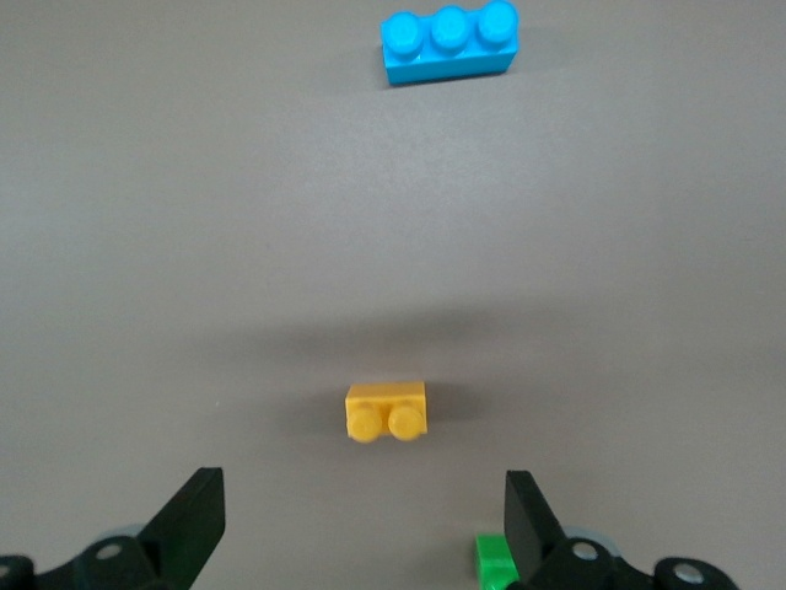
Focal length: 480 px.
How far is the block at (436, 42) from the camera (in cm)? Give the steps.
Actual size ≈ 9.2 cm
Edge pixels: (382, 49), (516, 34)
Size in the image = √((516 − 382)² + (49 − 34)²) = 135 px
Depth = focal length × actual size / size in the image = 480 × 9.2 / 135 = 32.7 cm
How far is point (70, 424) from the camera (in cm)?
41.9
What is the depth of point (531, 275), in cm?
39.2
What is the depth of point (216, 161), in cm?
38.5
